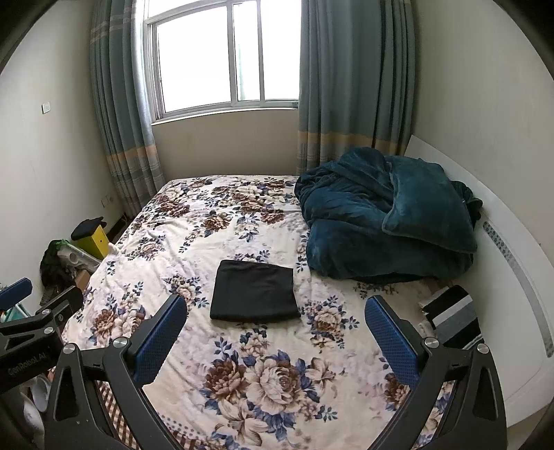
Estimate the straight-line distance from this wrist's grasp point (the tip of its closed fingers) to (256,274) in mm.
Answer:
723

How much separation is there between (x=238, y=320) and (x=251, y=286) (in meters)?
0.148

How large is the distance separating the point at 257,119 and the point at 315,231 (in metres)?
1.113

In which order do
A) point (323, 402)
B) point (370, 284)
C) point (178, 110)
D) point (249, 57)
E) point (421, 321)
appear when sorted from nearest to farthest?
point (323, 402), point (421, 321), point (370, 284), point (249, 57), point (178, 110)

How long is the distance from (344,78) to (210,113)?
1.072 meters

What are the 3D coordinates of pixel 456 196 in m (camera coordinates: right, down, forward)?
(0.771, -0.162, 0.648)

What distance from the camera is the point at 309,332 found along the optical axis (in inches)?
26.20

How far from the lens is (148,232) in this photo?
42.31 inches

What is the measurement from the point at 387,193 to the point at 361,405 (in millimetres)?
788

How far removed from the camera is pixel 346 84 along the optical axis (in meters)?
1.154

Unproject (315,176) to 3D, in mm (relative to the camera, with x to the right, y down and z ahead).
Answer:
(219, -312, 1114)

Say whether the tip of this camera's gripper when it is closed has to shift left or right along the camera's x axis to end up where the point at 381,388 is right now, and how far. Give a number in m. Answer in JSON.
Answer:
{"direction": "right", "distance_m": 0.329}

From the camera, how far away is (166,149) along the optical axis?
1667 mm

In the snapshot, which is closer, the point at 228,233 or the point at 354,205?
the point at 354,205

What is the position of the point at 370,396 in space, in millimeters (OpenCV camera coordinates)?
(290, 498, 459)

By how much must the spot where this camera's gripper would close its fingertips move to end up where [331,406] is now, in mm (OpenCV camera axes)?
(165, 478, 335)

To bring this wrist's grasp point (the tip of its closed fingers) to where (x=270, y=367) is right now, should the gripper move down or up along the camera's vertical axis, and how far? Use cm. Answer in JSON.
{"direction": "down", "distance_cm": 38.5}

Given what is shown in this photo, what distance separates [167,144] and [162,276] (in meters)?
1.376

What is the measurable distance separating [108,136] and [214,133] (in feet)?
3.536

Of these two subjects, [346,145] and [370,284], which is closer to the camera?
[370,284]

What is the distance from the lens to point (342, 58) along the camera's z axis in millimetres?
1046

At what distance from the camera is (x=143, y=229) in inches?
43.48

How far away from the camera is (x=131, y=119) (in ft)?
4.279

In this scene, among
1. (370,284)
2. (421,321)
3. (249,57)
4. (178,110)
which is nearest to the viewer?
(421,321)

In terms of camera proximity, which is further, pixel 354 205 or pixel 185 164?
pixel 185 164

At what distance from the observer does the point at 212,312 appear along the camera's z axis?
69.6 cm

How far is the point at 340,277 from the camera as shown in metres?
0.812
